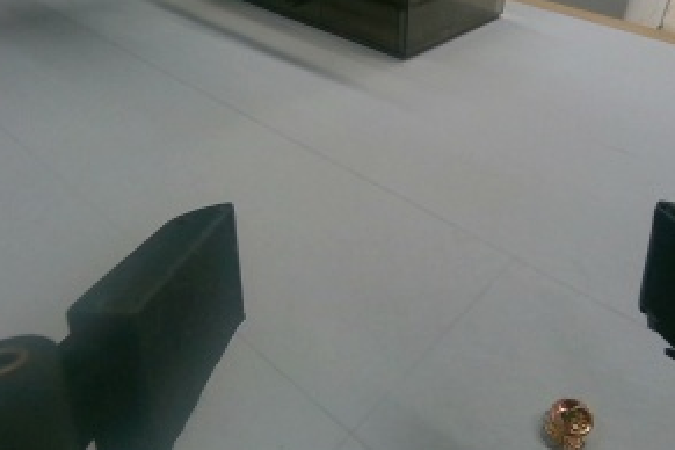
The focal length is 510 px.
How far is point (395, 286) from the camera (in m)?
0.184
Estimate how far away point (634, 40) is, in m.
0.393
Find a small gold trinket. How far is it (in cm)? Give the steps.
Pixel: (567, 423)
Edges: (551, 441), (586, 407)
Size in pixels = √((586 - 551)² + (441 - 407)²) = 49 px
True size ≈ 1.3 cm
Depth = focal length · true size / size in pixels = 510 · 1.3 / 49 = 13.5 cm
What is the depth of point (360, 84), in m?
0.310
